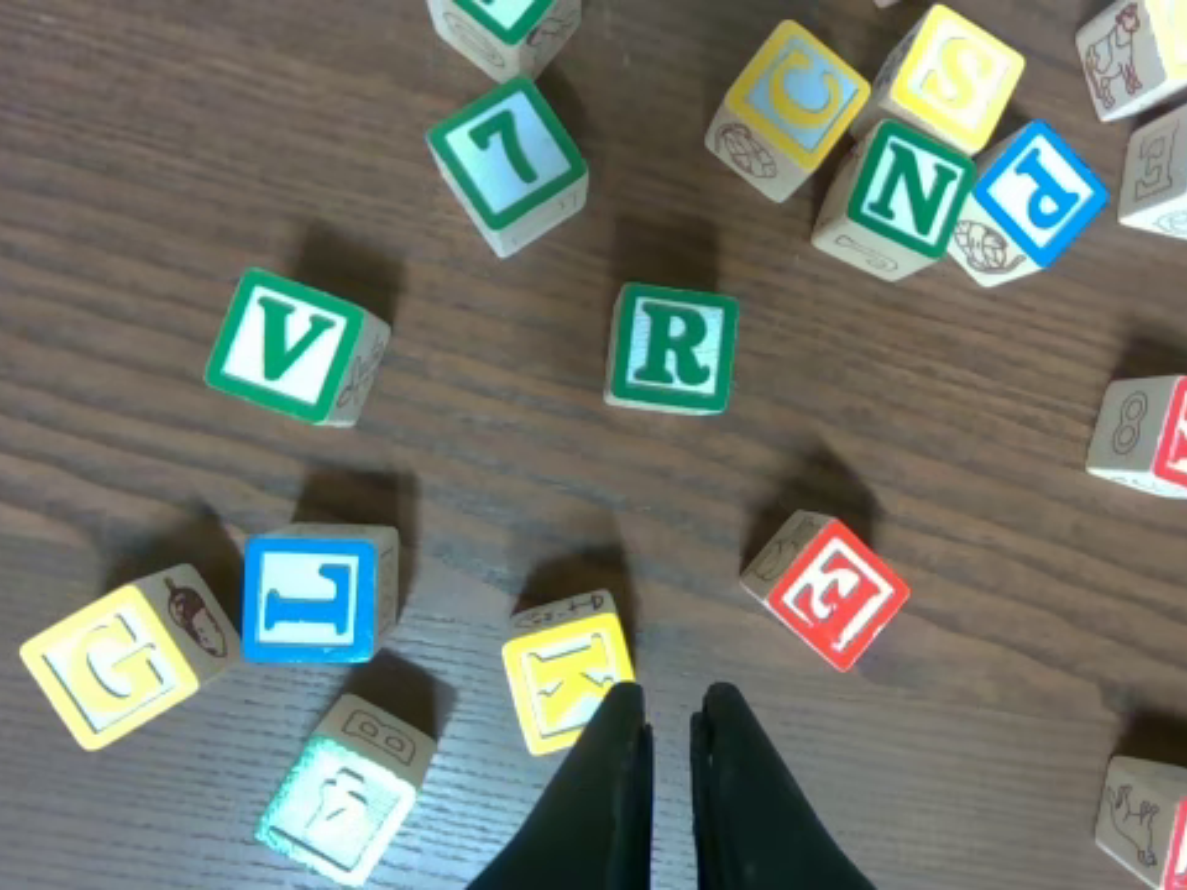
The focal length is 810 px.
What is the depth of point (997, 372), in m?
0.246
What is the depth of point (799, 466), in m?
0.238
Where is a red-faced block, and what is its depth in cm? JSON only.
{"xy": [822, 582], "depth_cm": 20.9}
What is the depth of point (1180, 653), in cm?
25.6
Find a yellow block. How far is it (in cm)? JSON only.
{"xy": [102, 658], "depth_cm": 18.6}
